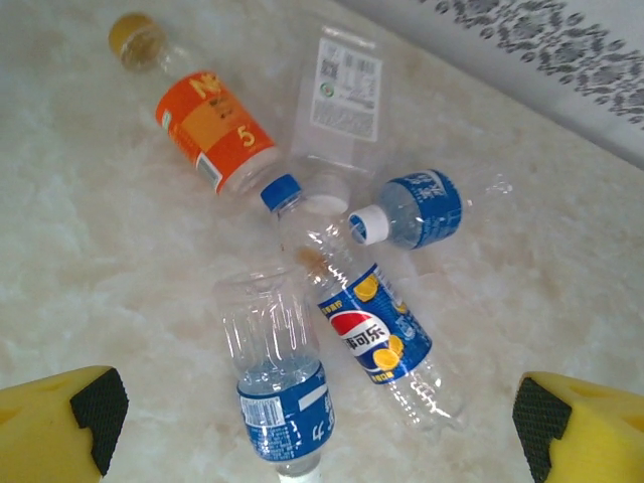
> Is the pointing axis of your fingers within 23 millimetres of the white label at pixel column 345, row 101? Reply YES or NO.
NO
> Do I correct left or right to get aligned with the Pepsi bottle at pixel column 367, row 326? Answer in a sentence.
The side of the gripper that the Pepsi bottle at pixel column 367, row 326 is on is the right.
> What side-to-side motion aligns the claw with the white cap at pixel column 371, row 224? Answer in a sentence.
The TCP must translate sideways to align with the white cap at pixel column 371, row 224, by 43 millimetres right.
> Determine the axial distance between the fingertips and the Pepsi bottle at pixel column 367, row 326. Answer in a sentence.
Measured along the approach axis, the fingertips are short of the Pepsi bottle at pixel column 367, row 326 by 161 millimetres.
